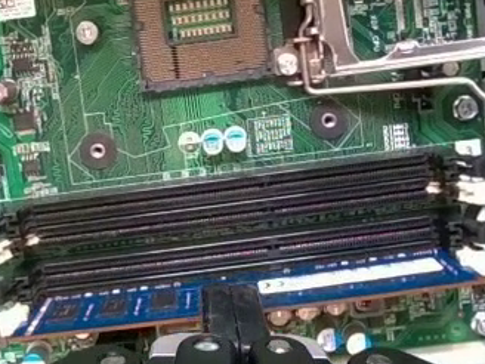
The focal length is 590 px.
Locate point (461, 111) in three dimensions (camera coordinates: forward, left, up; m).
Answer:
(0.190, -0.069, 0.023)

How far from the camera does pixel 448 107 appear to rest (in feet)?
0.628

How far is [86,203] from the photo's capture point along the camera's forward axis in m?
0.184

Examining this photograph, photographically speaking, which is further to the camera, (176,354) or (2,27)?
(2,27)

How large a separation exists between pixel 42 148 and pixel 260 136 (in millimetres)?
71

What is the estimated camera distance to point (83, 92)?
0.600 ft

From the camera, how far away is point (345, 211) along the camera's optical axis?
19.2 centimetres

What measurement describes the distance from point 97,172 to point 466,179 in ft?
0.376

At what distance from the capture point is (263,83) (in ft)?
0.611

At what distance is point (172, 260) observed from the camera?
0.190m

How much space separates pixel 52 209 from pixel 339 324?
0.328 ft

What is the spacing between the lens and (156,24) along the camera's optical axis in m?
0.179

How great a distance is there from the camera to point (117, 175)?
0.189 metres

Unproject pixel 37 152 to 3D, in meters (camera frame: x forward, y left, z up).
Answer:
(0.186, 0.067, 0.009)

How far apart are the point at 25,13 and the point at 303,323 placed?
133 mm

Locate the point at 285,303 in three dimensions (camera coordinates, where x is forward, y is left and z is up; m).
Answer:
(0.173, -0.012, -0.034)

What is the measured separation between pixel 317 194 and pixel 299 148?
1.6 cm

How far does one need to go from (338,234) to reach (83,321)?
0.083 meters

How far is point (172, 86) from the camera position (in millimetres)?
182
